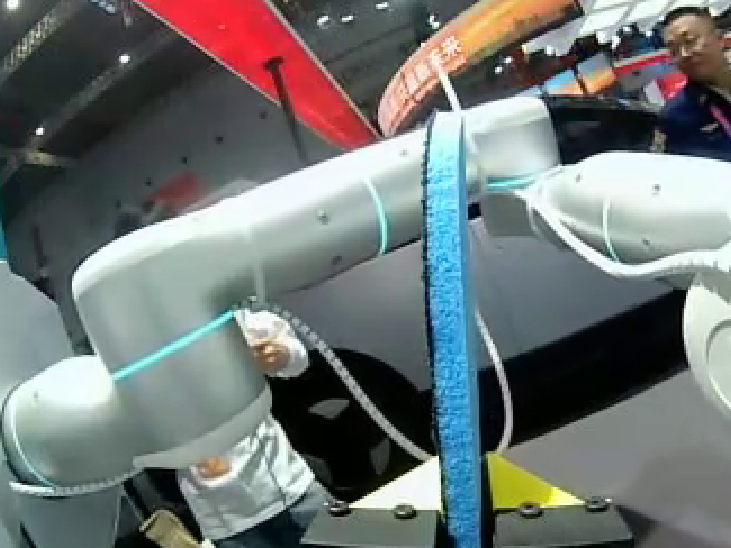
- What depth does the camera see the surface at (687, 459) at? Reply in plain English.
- Maybe 0.57 m.
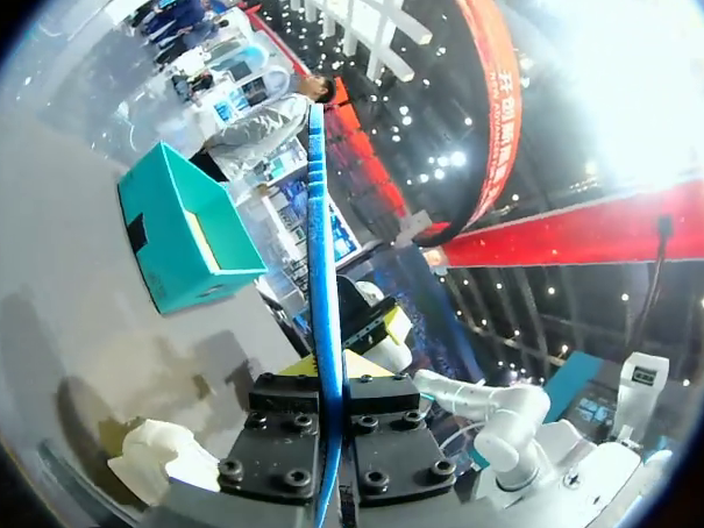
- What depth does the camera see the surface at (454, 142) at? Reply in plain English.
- Maybe 3.95 m.
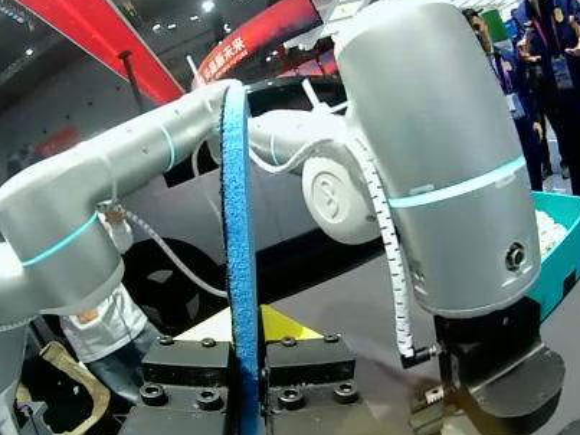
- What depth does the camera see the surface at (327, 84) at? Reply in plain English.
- Maybe 2.49 m.
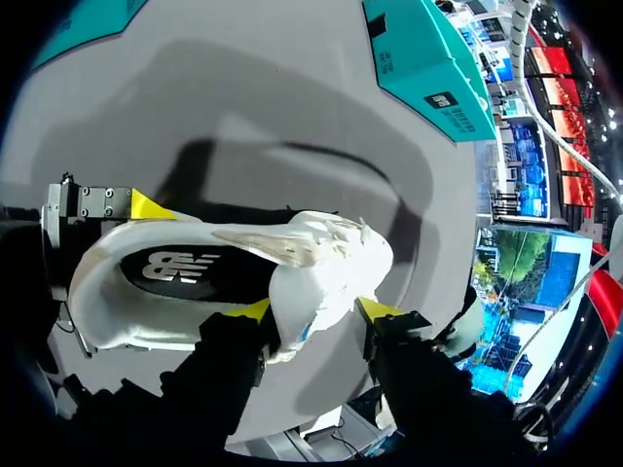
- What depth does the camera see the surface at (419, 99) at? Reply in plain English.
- Maybe 0.29 m.
